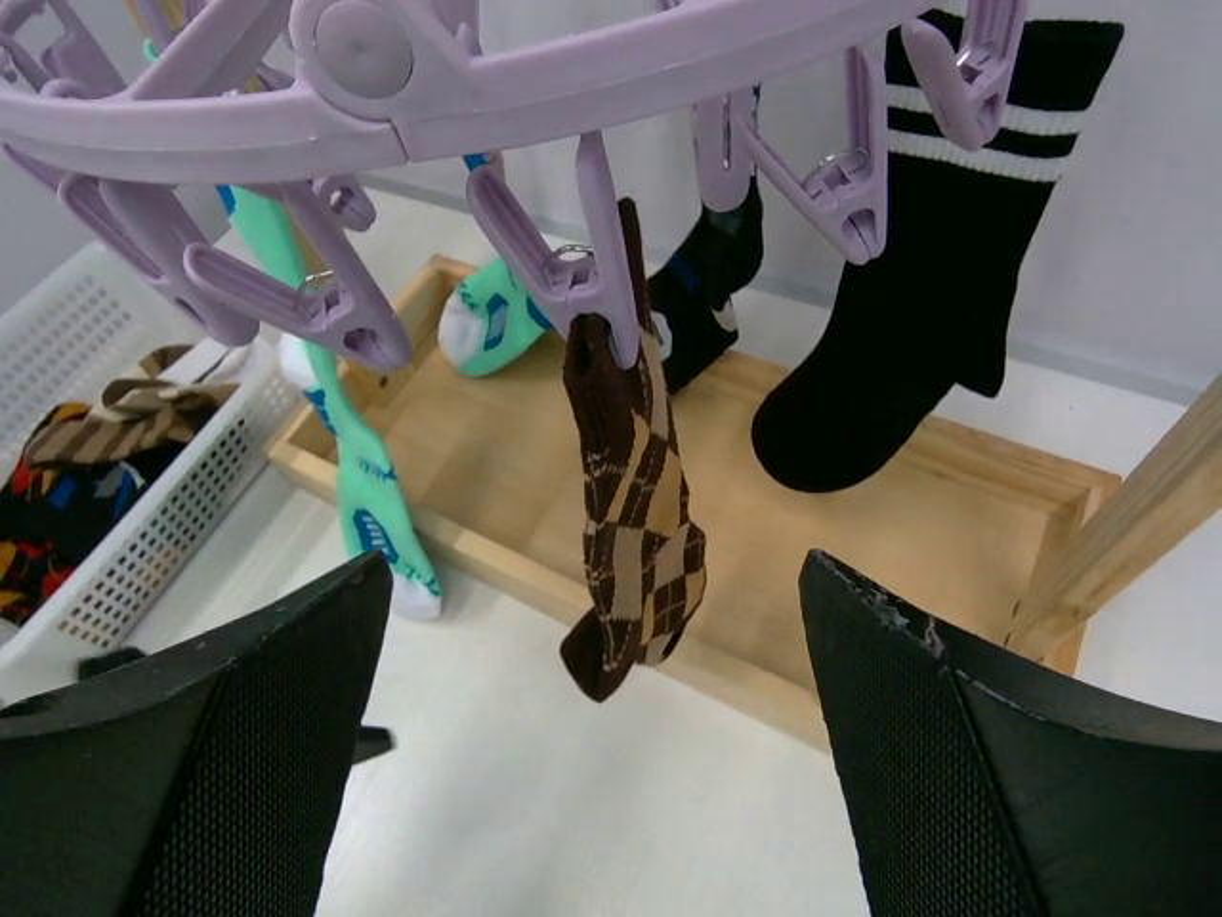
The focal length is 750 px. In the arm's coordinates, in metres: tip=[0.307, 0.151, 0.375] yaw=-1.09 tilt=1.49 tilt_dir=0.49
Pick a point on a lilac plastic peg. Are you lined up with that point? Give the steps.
Lilac plastic peg: at (961, 94)
Going straight down, the gripper lands at: (664, 851)
Offset right in the image ≈ 0.096 m
Offset up in the image ≈ 0.118 m
Image right, in the arm's axes = (cos(yaw), sin(yaw)) = (cos(-1.09), sin(-1.09)) = (0.462, -0.887)
Image up, in the arm's axes = (-sin(yaw), cos(yaw)) = (0.887, 0.462)
Move = offset right × image right + offset up × image up = 0.096 × (0.462, -0.887) + 0.118 × (0.887, 0.462) = (0.149, -0.031) m
Goal = tip + move = (0.307, 0.151) + (0.149, -0.031) = (0.456, 0.120) m
Distance to move = √(0.149² + (-0.031)²) = 0.152 m
Lined up (within 0.02 m)? 0.152 ≥ 0.02, so no
